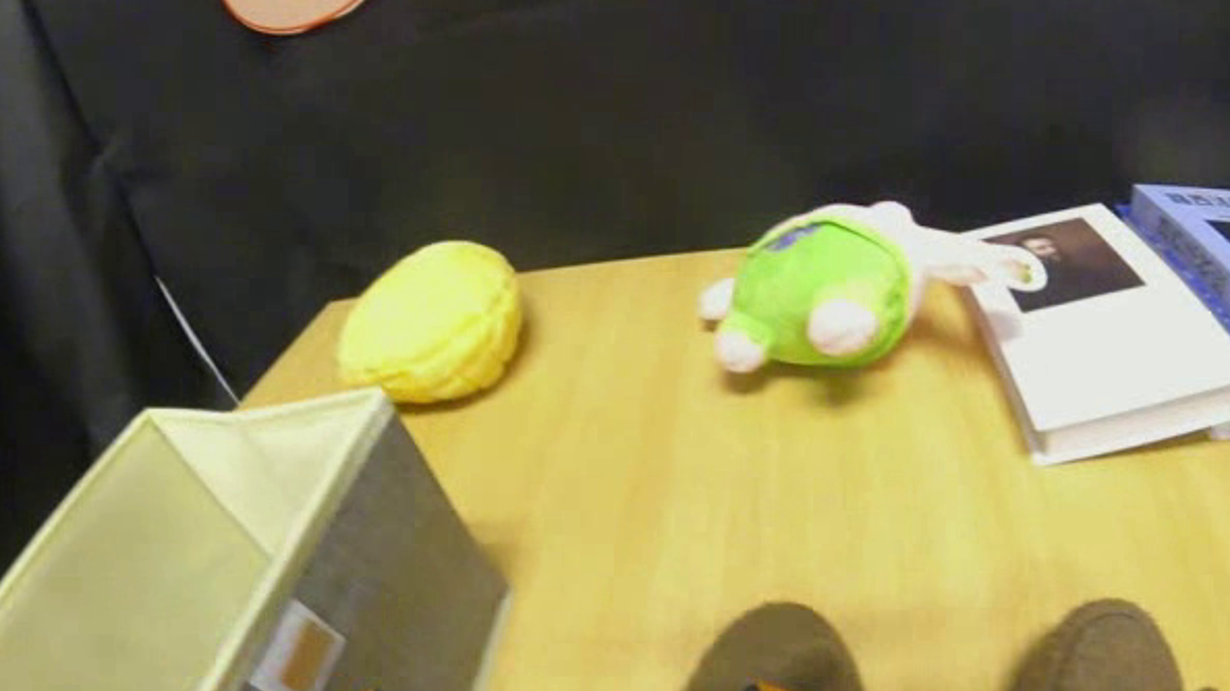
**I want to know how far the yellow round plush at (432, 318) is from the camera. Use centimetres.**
51.4 cm

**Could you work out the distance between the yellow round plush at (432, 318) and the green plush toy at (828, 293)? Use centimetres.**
29.2 cm

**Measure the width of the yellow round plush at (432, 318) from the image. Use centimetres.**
15.0 cm

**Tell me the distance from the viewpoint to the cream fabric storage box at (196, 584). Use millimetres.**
369 mm

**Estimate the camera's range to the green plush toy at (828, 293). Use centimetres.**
38.2 cm

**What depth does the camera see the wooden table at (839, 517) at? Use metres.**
0.366 m

